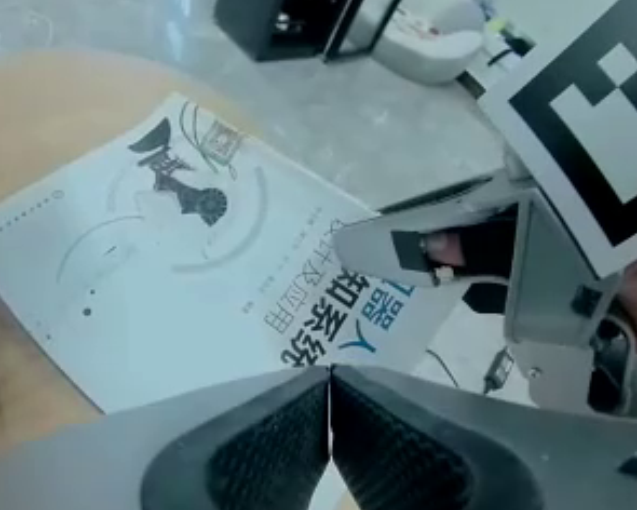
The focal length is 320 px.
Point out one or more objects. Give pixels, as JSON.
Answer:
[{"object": "book", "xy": [160, 251]}]

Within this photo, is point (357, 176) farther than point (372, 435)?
Yes

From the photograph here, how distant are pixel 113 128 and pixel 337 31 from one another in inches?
50.79

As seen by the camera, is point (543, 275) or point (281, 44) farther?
point (281, 44)

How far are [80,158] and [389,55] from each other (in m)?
1.674

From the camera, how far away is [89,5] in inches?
35.75

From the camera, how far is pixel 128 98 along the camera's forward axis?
0.252m

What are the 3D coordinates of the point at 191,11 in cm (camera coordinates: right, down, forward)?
(-56.5, -102.4, 111.8)

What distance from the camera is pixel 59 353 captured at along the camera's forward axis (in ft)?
0.537

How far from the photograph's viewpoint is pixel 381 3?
48.24 inches

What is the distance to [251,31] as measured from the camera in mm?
1027

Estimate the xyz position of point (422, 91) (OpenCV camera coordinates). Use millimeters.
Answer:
(557, -861, 1550)

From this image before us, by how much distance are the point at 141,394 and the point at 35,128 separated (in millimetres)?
220

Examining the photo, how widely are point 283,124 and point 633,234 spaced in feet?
3.431

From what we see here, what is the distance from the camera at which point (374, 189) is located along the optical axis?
1.024m

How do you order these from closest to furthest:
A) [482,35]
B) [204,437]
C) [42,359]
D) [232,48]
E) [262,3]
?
[204,437] → [42,359] → [262,3] → [232,48] → [482,35]

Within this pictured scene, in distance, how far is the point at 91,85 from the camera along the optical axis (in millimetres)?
241

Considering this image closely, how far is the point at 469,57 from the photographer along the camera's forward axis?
153.4cm
